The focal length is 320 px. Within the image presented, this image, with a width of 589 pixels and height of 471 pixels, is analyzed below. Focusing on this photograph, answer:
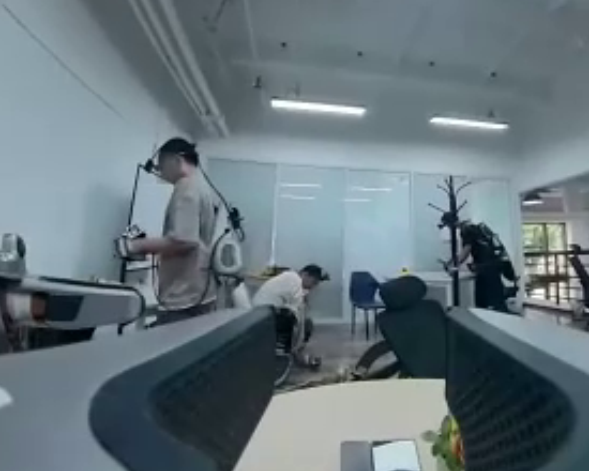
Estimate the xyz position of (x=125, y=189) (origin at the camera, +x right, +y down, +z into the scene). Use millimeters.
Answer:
(-1648, -383, 3058)

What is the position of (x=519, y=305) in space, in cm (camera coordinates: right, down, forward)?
(352.0, 130.6, 453.1)

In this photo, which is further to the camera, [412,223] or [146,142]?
[412,223]

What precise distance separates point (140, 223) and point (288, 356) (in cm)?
181.3

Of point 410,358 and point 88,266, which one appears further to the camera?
point 88,266

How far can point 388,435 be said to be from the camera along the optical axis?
27.01 inches

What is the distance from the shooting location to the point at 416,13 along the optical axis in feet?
9.23

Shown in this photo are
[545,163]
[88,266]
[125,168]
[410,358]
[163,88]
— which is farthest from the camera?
[545,163]

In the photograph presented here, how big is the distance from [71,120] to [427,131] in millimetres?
4853

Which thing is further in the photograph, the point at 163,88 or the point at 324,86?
the point at 324,86

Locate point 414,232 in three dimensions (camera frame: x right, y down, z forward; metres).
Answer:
(1.846, -0.002, 4.846)

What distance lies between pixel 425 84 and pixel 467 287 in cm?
301.3

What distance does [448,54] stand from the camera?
3467 millimetres

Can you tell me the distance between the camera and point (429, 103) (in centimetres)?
473.1

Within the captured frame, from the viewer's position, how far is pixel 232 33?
11.703 feet

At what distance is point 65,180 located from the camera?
2163 mm

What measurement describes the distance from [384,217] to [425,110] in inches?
79.28

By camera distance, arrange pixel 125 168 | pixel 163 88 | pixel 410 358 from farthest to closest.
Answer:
pixel 163 88 → pixel 125 168 → pixel 410 358

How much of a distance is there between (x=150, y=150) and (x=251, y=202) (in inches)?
66.51

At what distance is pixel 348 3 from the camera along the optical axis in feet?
9.28

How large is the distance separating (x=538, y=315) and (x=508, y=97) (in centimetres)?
347.6

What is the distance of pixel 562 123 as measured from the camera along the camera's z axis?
362.0 cm

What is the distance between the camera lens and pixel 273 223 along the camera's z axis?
479.0 centimetres
